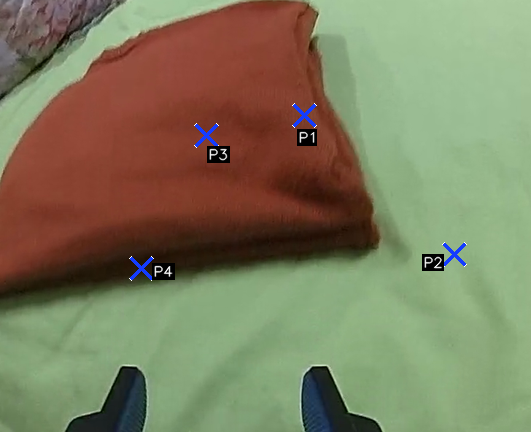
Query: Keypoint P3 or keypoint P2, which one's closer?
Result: keypoint P2
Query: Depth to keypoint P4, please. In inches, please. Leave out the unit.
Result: 8.2
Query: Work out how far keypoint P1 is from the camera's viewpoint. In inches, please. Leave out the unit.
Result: 8.3
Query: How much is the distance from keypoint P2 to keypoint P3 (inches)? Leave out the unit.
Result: 5.2
